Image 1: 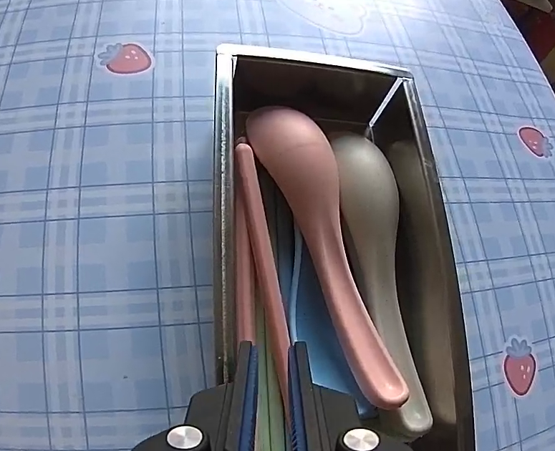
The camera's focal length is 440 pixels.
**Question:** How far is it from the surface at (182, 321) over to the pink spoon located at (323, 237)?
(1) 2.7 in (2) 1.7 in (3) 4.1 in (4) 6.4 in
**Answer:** 1

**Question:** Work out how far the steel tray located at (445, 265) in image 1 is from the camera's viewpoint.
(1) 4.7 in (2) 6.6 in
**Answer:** 2

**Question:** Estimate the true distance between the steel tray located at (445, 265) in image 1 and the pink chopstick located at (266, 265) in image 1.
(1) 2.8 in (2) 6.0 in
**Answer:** 1

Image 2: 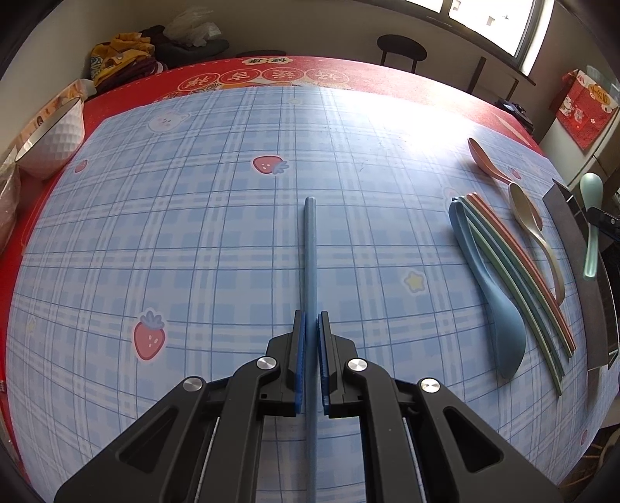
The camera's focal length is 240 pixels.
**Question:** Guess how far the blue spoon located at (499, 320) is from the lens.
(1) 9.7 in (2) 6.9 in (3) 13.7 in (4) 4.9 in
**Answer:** 4

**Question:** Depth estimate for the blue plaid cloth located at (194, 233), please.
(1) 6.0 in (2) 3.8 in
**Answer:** 1

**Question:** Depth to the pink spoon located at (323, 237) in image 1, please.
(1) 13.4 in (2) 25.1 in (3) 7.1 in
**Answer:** 3

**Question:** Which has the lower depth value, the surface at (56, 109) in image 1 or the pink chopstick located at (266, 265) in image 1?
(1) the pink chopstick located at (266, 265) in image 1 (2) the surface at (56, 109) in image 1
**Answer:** 1

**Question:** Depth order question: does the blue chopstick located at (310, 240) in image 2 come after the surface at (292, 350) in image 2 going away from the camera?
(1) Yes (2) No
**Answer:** 1

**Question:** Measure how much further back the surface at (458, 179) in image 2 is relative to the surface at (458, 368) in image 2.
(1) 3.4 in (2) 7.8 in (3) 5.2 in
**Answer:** 1

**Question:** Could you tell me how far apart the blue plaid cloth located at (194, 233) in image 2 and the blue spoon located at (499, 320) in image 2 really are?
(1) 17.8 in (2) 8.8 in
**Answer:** 2

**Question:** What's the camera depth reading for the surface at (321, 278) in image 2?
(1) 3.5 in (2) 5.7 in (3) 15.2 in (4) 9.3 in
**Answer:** 2

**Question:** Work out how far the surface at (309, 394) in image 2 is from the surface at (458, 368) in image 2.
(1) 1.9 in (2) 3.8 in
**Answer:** 2

